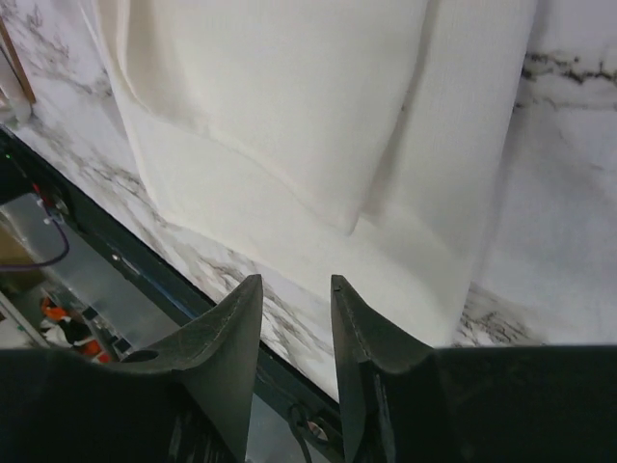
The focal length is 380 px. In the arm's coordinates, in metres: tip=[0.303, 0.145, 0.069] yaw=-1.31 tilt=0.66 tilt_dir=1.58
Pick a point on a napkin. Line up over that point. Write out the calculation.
Napkin: at (290, 107)
Going straight down, the gripper lands at: (370, 210)
Gap right in the image ≈ -0.046 m
Gap up in the image ≈ 0.041 m
Image right, in the arm's axes = (cos(yaw), sin(yaw)) = (cos(-1.31), sin(-1.31)) = (0.258, -0.966)
Image up, in the arm's axes = (-sin(yaw), cos(yaw)) = (0.966, 0.258)
Move = gap right × image right + gap up × image up = -0.046 × (0.258, -0.966) + 0.041 × (0.966, 0.258) = (0.028, 0.055) m
New position = tip + move = (0.303, 0.145) + (0.028, 0.055) = (0.331, 0.200) m
Distance to move = √(0.028² + 0.055²) = 0.062 m
Already lined up (within 0.02 m)? 0.062 ≥ 0.02, so no
